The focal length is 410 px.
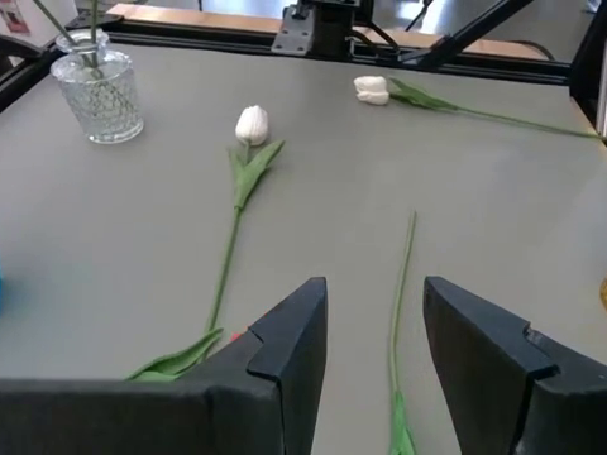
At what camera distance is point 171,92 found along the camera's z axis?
20.50 inches

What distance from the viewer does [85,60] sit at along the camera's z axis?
41.0cm

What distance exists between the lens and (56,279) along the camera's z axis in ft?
1.089

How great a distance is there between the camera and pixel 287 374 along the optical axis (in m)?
0.061

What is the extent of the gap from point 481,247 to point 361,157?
0.159 m

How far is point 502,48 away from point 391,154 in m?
0.349

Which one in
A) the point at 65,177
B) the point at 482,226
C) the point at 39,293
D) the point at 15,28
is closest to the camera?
the point at 39,293

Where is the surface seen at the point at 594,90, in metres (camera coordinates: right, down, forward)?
(0.399, -0.188, 0.525)

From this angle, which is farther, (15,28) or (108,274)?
(15,28)

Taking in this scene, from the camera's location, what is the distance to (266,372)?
2.39 inches

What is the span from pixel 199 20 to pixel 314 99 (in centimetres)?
28.6

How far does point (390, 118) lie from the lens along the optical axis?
49.4cm

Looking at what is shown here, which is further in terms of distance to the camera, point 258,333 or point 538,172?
point 538,172

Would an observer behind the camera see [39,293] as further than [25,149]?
No

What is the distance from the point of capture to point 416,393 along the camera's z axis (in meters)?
0.268

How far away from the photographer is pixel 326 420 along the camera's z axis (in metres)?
0.257

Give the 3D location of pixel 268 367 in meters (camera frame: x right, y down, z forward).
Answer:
(-0.005, 0.021, 0.062)

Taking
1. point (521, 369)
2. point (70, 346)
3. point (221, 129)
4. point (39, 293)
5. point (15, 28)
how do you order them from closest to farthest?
point (521, 369)
point (70, 346)
point (39, 293)
point (221, 129)
point (15, 28)

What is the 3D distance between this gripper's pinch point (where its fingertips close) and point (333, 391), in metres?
0.184

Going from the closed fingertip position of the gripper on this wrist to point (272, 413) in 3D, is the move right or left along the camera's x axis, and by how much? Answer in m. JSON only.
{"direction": "left", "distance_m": 0.024}

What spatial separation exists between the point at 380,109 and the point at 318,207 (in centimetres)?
19.3

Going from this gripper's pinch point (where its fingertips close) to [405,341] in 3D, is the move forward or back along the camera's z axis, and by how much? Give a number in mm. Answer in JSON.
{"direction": "forward", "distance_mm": 185}

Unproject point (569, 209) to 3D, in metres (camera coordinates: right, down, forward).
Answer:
(0.269, -0.019, 0.390)

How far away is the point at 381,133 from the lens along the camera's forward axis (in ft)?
1.546

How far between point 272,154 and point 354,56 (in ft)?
0.852

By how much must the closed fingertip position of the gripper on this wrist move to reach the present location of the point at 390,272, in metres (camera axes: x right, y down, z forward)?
(0.053, 0.017, 0.229)

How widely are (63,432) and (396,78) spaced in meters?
0.581
